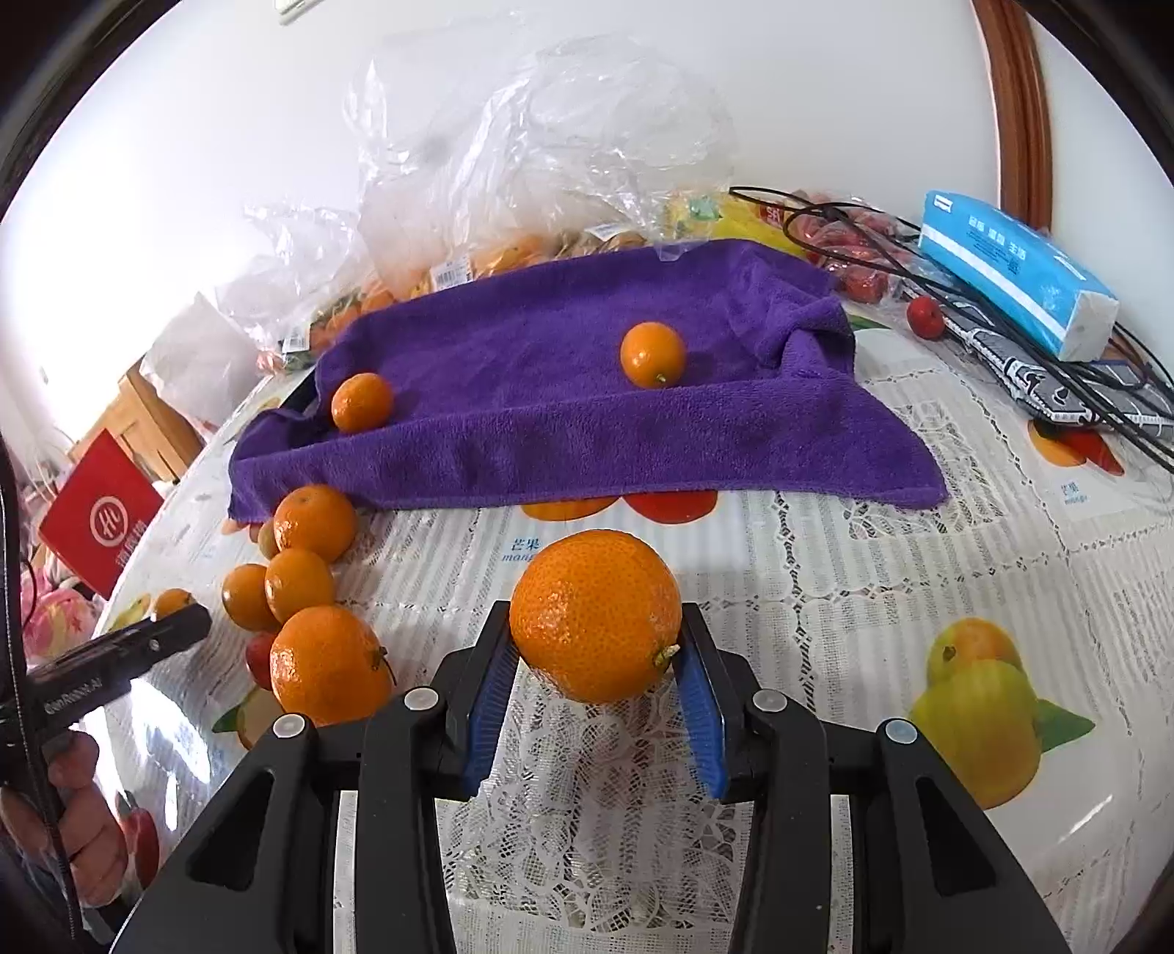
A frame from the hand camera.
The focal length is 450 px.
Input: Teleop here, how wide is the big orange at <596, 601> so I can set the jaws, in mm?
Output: About 41 millimeters, judging by the image.
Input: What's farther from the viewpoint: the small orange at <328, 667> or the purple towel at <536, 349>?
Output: That's the purple towel.
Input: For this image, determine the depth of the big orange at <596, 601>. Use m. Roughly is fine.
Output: The camera is 0.10 meters from the big orange at <596, 601>.
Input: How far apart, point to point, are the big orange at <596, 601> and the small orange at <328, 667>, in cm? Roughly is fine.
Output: Approximately 8 centimeters.
